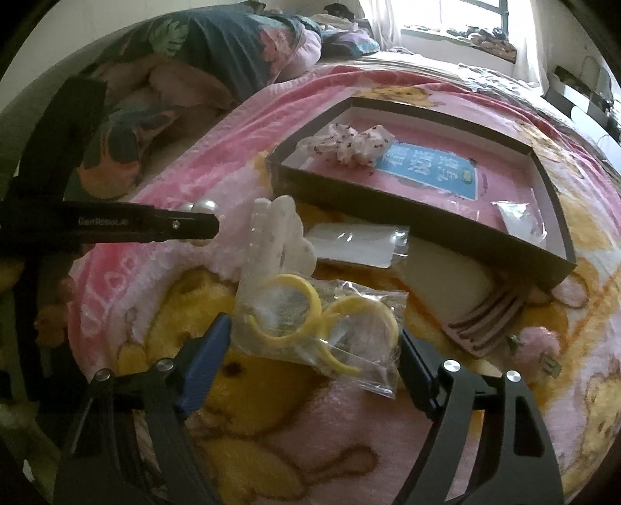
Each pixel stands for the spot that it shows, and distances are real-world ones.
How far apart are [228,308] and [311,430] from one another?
0.321 ft

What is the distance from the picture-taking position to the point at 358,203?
18.6cm

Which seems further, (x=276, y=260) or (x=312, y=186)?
(x=312, y=186)

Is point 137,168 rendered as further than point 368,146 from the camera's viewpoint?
Yes

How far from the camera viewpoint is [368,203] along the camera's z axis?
0.179 m

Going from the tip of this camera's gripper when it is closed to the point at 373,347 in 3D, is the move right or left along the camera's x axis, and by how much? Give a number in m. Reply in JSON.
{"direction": "right", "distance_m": 0.026}

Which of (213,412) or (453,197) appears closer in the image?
(213,412)

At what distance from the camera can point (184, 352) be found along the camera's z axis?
78 millimetres

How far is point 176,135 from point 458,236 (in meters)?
0.596

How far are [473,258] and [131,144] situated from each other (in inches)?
20.39

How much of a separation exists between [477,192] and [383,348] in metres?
0.213

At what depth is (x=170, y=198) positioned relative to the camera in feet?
0.892

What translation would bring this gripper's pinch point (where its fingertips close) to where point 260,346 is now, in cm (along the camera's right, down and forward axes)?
(-2.3, 0.5, -2.7)

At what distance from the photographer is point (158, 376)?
0.062m

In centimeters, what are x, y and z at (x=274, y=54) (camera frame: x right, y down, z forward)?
(-7.6, -45.3, 39.4)

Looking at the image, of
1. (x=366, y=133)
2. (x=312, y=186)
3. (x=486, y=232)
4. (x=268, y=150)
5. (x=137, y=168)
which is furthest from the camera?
(x=137, y=168)

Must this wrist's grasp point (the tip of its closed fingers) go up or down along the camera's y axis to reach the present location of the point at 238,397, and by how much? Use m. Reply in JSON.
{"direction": "down", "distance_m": 0.048}

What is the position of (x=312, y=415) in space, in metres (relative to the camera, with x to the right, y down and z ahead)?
(0.002, 0.086, 0.107)

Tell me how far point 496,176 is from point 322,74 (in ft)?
1.736

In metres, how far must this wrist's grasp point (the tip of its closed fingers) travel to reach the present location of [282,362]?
0.031

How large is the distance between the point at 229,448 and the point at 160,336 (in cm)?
9.9

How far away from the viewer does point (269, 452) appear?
0.315 ft

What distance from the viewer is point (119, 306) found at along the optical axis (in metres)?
0.177

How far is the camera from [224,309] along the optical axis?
15.8 centimetres

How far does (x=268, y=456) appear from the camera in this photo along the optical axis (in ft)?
0.311

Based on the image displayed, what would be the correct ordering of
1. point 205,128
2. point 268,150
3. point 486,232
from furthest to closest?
point 205,128 → point 268,150 → point 486,232

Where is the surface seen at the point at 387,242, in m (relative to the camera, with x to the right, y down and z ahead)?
(0.053, -0.008, 0.152)
